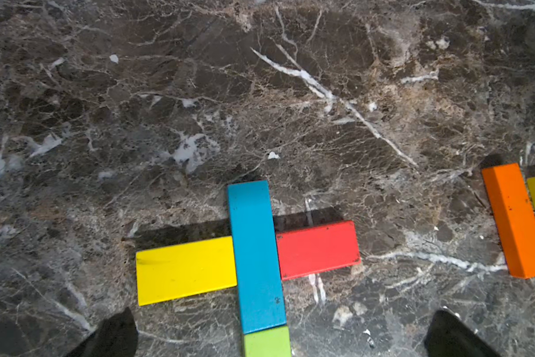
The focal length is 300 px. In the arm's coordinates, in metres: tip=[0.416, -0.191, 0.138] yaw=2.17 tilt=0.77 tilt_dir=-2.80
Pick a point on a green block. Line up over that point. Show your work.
Green block: at (266, 345)
Going straight down, the gripper lands at: (237, 283)
Offset right in the picture ≈ 0.020 m
Offset up in the picture ≈ -0.035 m
Picture right, in the arm's axes = (cos(yaw), sin(yaw)) = (cos(2.17), sin(2.17)) = (-0.564, 0.826)
Picture up, in the arm's axes = (-sin(yaw), cos(yaw)) = (-0.826, -0.564)
Move = offset right · picture right + offset up · picture up = 0.020 · (-0.564, 0.826) + (-0.035) · (-0.826, -0.564) = (0.018, 0.036) m
New position = tip + move = (0.416, -0.191) + (0.018, 0.036) = (0.434, -0.155) m
Distance to move = √(0.018² + 0.036²) = 0.040 m
Already lined up (within 0.02 m)? 0.040 ≥ 0.02, so no
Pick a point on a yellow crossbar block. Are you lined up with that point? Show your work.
Yellow crossbar block: at (178, 271)
Going straight down, the gripper lands at: (237, 283)
Offset right in the picture ≈ -0.038 m
Offset up in the picture ≈ 0.009 m
Picture right, in the arm's axes = (cos(yaw), sin(yaw)) = (cos(2.17), sin(2.17)) = (-0.564, 0.826)
Picture up, in the arm's axes = (-sin(yaw), cos(yaw)) = (-0.826, -0.564)
Move = offset right · picture right + offset up · picture up = -0.038 · (-0.564, 0.826) + 0.009 · (-0.826, -0.564) = (0.014, -0.036) m
New position = tip + move = (0.416, -0.191) + (0.014, -0.036) = (0.430, -0.227) m
Distance to move = √(0.014² + (-0.036)²) = 0.039 m
Lined up (within 0.02 m)? 0.039 ≥ 0.02, so no
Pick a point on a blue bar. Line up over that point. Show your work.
Blue bar: at (254, 240)
Going straight down, the gripper lands at: (237, 283)
Offset right in the picture ≈ 0.010 m
Offset up in the picture ≈ 0.026 m
Picture right, in the arm's axes = (cos(yaw), sin(yaw)) = (cos(2.17), sin(2.17)) = (-0.564, 0.826)
Picture up, in the arm's axes = (-sin(yaw), cos(yaw)) = (-0.826, -0.564)
Move = offset right · picture right + offset up · picture up = 0.010 · (-0.564, 0.826) + 0.026 · (-0.826, -0.564) = (-0.027, -0.006) m
New position = tip + move = (0.416, -0.191) + (-0.027, -0.006) = (0.389, -0.197) m
Distance to move = √((-0.027)² + (-0.006)²) = 0.028 m
Already lined up (within 0.02 m)? 0.028 ≥ 0.02, so no
